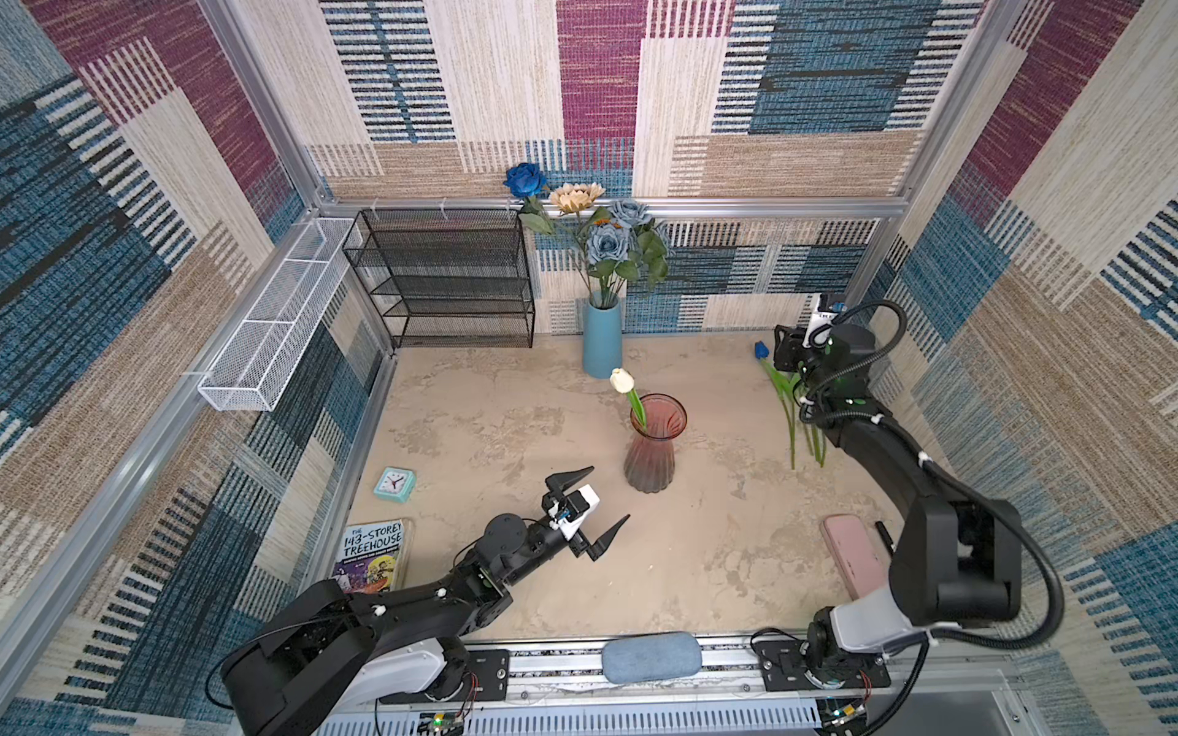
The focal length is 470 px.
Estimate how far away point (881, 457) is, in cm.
57.2
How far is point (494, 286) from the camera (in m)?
1.163
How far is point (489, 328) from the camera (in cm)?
125.5
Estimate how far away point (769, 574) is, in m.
0.854
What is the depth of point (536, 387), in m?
1.144
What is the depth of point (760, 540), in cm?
89.3
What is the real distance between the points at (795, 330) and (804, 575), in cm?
44.7
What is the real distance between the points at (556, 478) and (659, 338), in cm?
64.7
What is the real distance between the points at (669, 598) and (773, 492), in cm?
31.3
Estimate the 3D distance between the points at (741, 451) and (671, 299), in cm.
42.9
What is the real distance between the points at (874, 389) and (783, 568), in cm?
53.6
